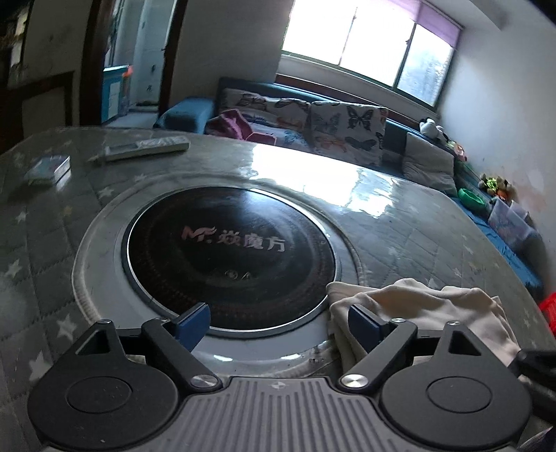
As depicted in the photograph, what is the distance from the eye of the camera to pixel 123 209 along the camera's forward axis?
27.2cm

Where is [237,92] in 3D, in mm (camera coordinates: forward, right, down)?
(1548, -293, -1034)

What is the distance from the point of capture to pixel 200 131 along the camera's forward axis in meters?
1.167

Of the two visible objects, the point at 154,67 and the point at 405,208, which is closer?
the point at 405,208

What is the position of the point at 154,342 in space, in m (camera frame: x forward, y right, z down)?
(0.076, -0.042, 0.033)

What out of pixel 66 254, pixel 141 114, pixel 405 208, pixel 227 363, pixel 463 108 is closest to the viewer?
pixel 227 363

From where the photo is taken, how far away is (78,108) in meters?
1.468

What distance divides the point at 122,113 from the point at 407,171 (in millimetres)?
3449

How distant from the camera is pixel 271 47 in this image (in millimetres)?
1531

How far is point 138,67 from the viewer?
9.228 ft

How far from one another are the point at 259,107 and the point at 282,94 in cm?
24.2

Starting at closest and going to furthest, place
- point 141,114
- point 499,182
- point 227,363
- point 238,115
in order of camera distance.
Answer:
point 227,363
point 238,115
point 499,182
point 141,114

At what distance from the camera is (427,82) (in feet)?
7.669

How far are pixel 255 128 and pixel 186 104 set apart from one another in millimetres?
454

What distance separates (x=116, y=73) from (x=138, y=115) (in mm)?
753

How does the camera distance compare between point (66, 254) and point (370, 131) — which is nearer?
point (66, 254)

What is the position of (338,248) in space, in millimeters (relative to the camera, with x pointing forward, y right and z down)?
(320, 73, 6)

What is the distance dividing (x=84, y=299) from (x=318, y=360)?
203 millimetres

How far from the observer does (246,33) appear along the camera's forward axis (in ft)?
4.681

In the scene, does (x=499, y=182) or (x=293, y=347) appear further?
(x=499, y=182)

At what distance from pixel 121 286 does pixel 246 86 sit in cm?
183.5

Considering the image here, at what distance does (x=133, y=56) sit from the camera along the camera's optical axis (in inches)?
101.55

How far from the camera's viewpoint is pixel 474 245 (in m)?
0.455
